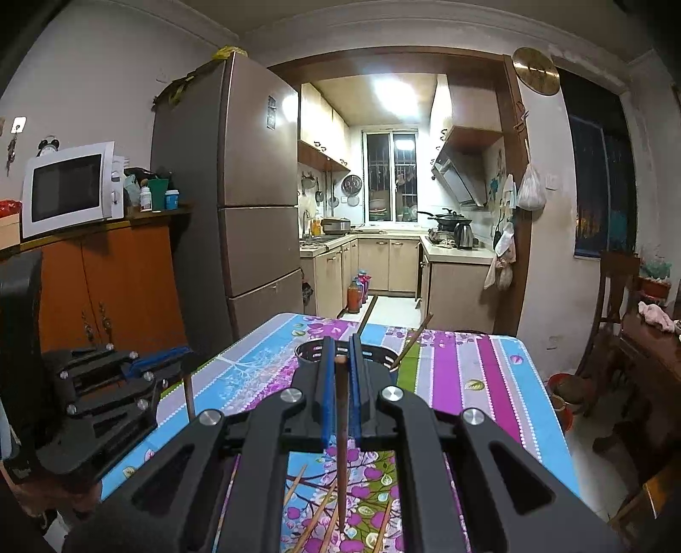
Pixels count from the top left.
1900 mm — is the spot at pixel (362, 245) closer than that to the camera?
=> No
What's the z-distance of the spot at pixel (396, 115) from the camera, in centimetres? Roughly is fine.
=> 276 cm
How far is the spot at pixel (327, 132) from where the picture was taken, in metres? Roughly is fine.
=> 2.39 m
